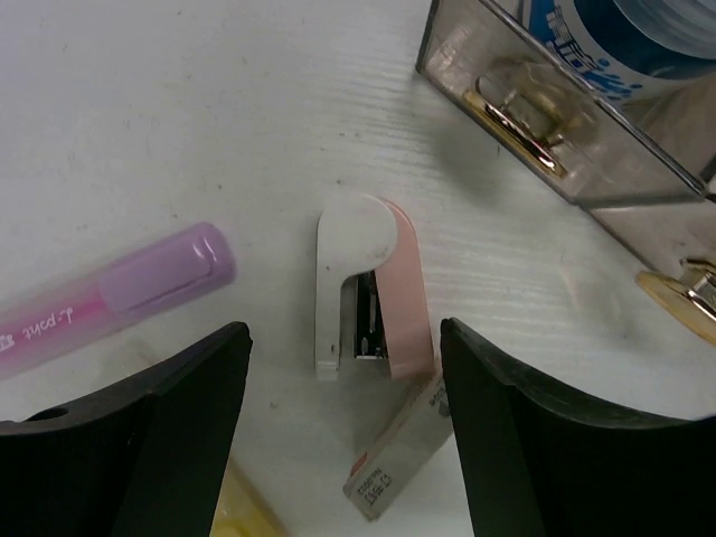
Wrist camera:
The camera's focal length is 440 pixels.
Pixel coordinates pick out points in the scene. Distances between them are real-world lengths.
Distance from the point at 46,384 to the point at 650,65? Reply in plain English. Answer: The Euclidean distance from the point at 650,65 to the point at 46,384 measures 236 mm.
What depth would a depth sensor at the camera report for the point at 46,384? Reply in plain English. Answer: The distance from the camera to the point at 46,384 is 178 mm.
distance from camera to the point at 46,271? Reply in plain English. Answer: Along the camera's viewing axis, the point at 46,271 is 173 mm out.
Tell me the distance from the camera to the point at 396,330. Reply in plain English. Answer: Judging by eye, the point at 396,330 is 149 mm from the camera.
